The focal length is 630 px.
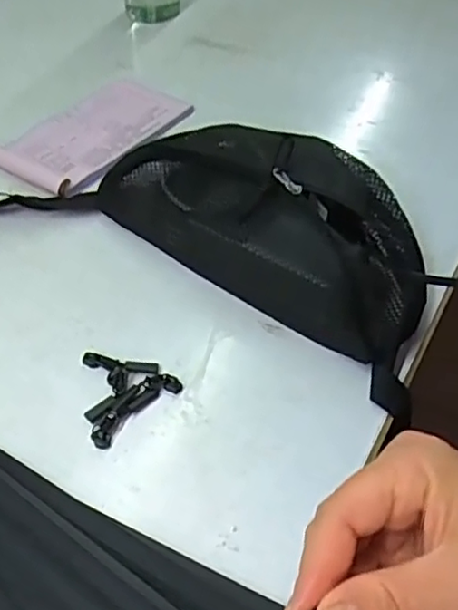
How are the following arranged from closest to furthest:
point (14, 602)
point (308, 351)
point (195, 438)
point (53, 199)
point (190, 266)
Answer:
point (14, 602)
point (195, 438)
point (308, 351)
point (190, 266)
point (53, 199)

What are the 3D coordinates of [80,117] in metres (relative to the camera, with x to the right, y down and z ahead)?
(-0.154, -0.192, 0.640)

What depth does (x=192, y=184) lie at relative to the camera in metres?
0.502

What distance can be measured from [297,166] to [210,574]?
0.896ft

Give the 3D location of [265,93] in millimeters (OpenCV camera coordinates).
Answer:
(37, -229, 702)

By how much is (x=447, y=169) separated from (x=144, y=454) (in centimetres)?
120.6

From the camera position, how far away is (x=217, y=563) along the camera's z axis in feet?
1.150

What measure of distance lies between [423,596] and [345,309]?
8.83 inches

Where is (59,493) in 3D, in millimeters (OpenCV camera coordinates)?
(-104, 116, 370)

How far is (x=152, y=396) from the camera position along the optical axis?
0.425m

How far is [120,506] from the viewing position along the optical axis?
0.370 m

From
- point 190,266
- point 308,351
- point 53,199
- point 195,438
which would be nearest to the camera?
point 195,438

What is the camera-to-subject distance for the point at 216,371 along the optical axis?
1.452 ft

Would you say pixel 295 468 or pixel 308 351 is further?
pixel 308 351

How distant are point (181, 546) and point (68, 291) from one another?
0.225 m

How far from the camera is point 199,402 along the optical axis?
16.65 inches

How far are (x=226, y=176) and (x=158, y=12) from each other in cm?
42.7

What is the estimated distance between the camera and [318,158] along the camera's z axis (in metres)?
0.477

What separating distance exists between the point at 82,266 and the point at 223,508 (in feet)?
0.768

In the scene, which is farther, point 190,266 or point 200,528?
point 190,266

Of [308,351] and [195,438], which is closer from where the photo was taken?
[195,438]

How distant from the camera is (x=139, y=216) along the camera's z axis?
52.1 cm

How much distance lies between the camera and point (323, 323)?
1.460ft
